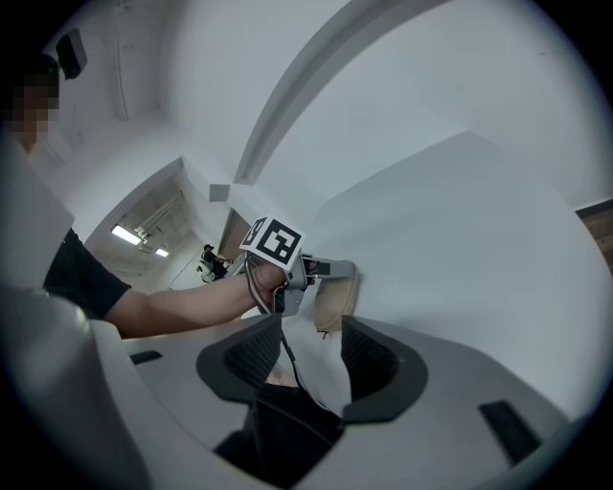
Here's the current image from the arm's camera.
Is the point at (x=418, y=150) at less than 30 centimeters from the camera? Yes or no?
No.

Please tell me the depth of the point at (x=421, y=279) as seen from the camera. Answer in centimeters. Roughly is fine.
It's 22 centimeters away.

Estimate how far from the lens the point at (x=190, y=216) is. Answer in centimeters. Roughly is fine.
371 centimeters, roughly.

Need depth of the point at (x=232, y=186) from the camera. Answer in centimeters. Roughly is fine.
Its depth is about 140 centimeters.

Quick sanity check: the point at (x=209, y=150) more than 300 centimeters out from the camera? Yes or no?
No.

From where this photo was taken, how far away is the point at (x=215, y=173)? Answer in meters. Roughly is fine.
Approximately 1.29 meters.

